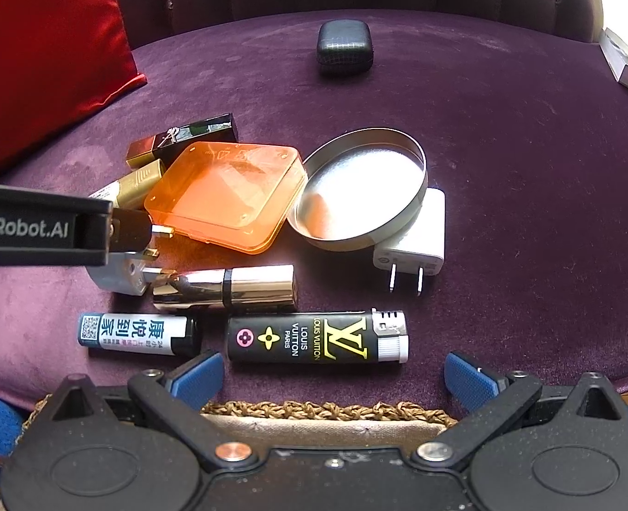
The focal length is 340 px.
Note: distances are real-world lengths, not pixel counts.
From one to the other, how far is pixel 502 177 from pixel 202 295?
181 mm

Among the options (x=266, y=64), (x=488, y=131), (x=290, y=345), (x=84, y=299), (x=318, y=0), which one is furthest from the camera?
(x=318, y=0)

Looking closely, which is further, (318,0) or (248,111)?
(318,0)

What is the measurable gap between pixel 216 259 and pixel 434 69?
23.6cm

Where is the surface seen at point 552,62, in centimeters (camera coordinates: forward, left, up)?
(26.9, -25.9, 21.9)

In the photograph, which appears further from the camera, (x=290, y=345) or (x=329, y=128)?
(x=329, y=128)

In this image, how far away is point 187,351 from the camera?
0.481 ft

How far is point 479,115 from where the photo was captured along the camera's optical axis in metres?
0.216

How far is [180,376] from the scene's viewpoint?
9.6 centimetres

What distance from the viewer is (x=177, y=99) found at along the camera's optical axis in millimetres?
268

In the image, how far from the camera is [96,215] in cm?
7.8

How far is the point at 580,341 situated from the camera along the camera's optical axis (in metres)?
0.132

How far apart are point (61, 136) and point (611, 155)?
51.6 cm

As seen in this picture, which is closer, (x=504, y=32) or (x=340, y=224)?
(x=340, y=224)

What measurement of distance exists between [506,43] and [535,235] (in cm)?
28.0

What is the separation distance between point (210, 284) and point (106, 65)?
1.003ft

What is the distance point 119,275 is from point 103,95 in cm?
26.3

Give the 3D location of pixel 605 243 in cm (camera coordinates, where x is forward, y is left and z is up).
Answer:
(15.5, -17.7, 0.9)

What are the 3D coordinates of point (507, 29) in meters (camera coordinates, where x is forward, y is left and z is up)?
(0.320, -0.242, 0.295)

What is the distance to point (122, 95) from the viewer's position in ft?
0.972

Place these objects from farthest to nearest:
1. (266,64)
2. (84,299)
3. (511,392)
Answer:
(266,64), (84,299), (511,392)

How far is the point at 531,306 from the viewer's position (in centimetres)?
14.5

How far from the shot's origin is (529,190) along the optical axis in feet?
0.585
